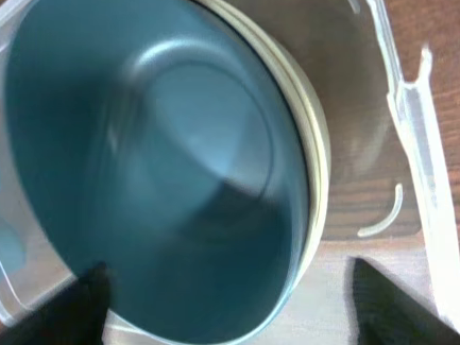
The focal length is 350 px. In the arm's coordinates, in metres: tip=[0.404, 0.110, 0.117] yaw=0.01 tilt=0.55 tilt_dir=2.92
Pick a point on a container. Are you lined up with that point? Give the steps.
Container: pixel (314, 3)
Going straight down, the gripper lands at: (334, 158)
Error right in the picture ≈ -0.018 m
Error up in the picture ≈ 0.082 m
Picture right, in the arm's axes = (cos(yaw), sin(yaw)) = (cos(0.01), sin(0.01)) = (1.000, 0.010)
Picture up, in the arm's axes = (-sin(yaw), cos(yaw)) = (-0.010, 1.000)
Move = error right * picture right + error up * picture up = -0.018 * (1.000, 0.010) + 0.082 * (-0.010, 1.000) = (-0.019, 0.082) m
Goal = tip + move = (0.404, 0.110) + (-0.019, 0.082) = (0.385, 0.192) m
Length of the move = sqrt((-0.019)^2 + 0.082^2) = 0.084 m
Lined up (within 0.02 m)? 0.084 >= 0.02, so no
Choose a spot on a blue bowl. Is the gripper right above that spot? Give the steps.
Blue bowl: pixel (154, 138)
Going straight down, the gripper lands at: (334, 158)
Error right in the picture ≈ -0.106 m
Error up in the picture ≈ 0.004 m
Picture right, in the arm's axes = (cos(yaw), sin(yaw)) = (cos(0.01), sin(0.01)) = (1.000, 0.010)
Picture up, in the arm's axes = (-sin(yaw), cos(yaw)) = (-0.010, 1.000)
Move = error right * picture right + error up * picture up = -0.106 * (1.000, 0.010) + 0.004 * (-0.010, 1.000) = (-0.106, 0.003) m
Goal = tip + move = (0.404, 0.110) + (-0.106, 0.003) = (0.298, 0.113) m
Length of the move = sqrt((-0.106)^2 + 0.003^2) = 0.106 m
Lined up (within 0.02 m)? 0.106 >= 0.02, so no
